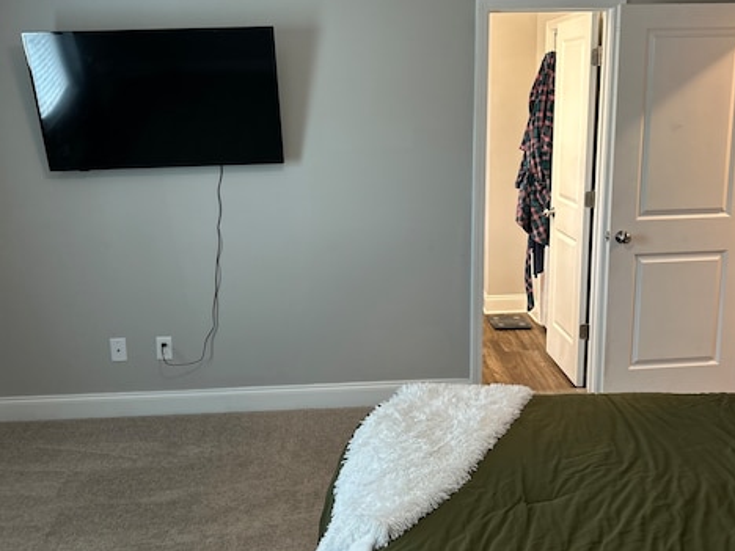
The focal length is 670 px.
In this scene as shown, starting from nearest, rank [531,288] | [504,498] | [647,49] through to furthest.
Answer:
[504,498]
[647,49]
[531,288]

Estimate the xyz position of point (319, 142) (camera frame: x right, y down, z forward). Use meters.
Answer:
(-0.24, -0.67, 3.32)

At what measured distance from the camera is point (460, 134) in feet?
11.0

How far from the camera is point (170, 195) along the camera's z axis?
335 centimetres

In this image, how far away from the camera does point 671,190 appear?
329cm

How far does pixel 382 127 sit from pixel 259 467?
1.72 m

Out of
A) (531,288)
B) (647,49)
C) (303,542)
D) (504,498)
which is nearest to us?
(504,498)

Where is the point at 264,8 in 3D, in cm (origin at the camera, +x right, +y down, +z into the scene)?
(-49, -128, 315)

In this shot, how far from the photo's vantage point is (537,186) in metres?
4.16

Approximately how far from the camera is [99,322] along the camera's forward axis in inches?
138

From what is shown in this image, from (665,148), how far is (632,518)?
224 centimetres

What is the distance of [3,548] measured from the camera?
2.57m

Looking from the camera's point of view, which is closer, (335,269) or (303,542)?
(303,542)

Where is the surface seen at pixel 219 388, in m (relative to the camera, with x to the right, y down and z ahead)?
(-0.80, 0.60, 3.62)

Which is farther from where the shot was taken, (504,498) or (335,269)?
(335,269)

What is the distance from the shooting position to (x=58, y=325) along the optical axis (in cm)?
349

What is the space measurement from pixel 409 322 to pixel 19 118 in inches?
86.3

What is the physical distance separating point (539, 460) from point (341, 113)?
6.79ft

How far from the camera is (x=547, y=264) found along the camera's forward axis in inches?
172

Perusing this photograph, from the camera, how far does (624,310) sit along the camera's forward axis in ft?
11.2

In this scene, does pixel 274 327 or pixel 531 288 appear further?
pixel 531 288

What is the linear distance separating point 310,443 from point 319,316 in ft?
2.15

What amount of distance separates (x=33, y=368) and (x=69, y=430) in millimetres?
392
